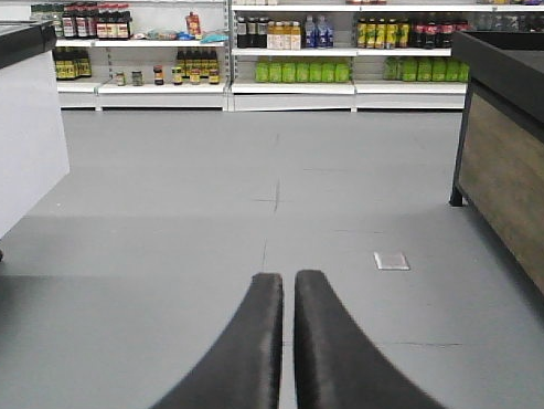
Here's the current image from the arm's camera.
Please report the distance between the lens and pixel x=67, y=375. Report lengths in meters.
1.505 m

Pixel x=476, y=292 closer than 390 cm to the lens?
yep

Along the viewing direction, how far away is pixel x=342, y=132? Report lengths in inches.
136.6 in

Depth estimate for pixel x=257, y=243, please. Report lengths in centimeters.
214.3 cm

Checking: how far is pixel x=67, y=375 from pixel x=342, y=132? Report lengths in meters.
2.385 m

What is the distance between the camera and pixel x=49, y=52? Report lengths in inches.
68.7 in

